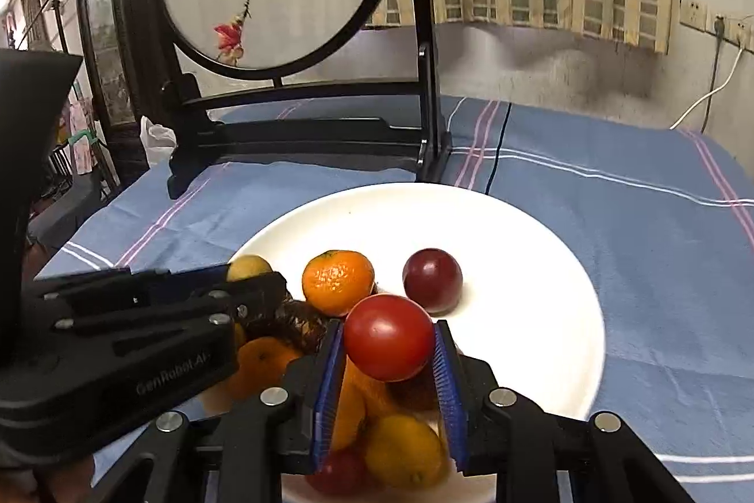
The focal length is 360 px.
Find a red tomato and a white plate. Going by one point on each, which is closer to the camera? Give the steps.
Red tomato: at (388, 336), depth ~ 10.5 cm
White plate: at (526, 315), depth ~ 21.9 cm
Compare the depths: 10.5 < 21.9
Closer to the camera: red tomato
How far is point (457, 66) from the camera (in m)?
0.914
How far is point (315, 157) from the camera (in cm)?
42.9
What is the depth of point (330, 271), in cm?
19.6
